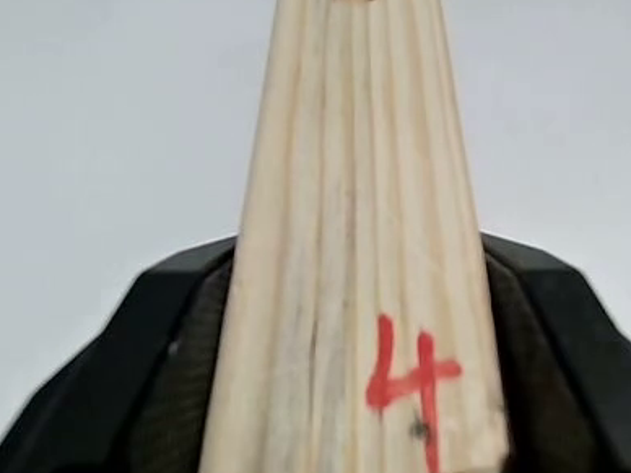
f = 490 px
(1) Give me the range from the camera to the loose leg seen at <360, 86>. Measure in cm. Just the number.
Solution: 9.7
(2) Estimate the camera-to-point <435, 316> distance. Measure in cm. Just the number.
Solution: 7.0
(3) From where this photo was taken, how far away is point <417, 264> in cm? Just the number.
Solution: 7.4
